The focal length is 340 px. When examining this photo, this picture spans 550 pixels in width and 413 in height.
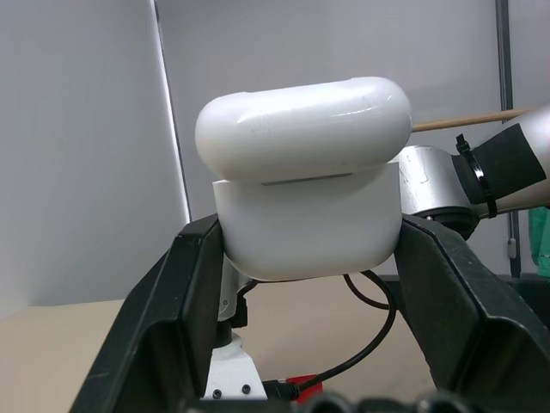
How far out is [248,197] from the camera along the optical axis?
0.286ft

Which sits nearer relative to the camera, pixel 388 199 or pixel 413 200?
pixel 388 199

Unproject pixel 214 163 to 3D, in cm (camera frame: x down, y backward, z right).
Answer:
(-1.0, -7.9, -1.4)

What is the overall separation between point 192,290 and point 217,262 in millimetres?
29

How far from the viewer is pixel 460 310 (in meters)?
0.063

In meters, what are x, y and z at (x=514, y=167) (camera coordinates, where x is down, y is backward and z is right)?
(-0.030, -0.246, 0.176)

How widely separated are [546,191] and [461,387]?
0.796 feet

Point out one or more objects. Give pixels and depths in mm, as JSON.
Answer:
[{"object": "case", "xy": [305, 184], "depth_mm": 84}]

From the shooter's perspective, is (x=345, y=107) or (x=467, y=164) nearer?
(x=345, y=107)

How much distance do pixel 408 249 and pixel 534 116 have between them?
23.5cm

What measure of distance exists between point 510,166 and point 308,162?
241 millimetres

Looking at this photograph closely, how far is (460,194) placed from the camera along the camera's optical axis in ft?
0.864

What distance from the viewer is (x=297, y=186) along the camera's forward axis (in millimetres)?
85

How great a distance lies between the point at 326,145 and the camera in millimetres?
73

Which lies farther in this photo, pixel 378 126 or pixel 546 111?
pixel 546 111

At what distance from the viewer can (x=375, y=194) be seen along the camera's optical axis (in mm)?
86

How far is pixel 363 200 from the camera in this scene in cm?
8.6

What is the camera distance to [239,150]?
74 mm
